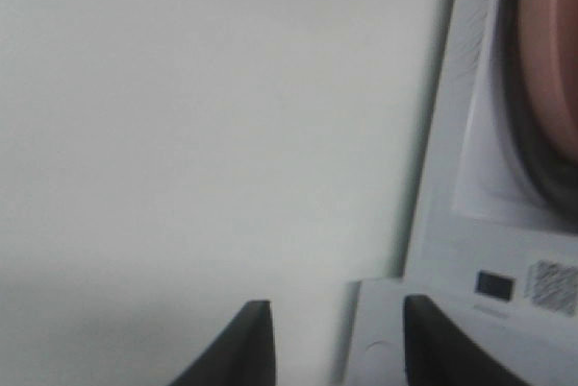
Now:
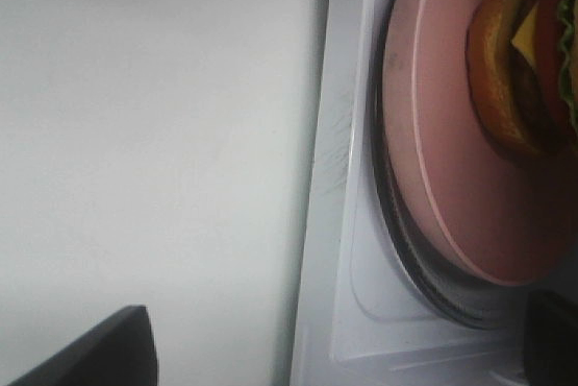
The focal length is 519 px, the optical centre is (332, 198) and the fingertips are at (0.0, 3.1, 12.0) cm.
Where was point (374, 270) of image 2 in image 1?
[489, 157]
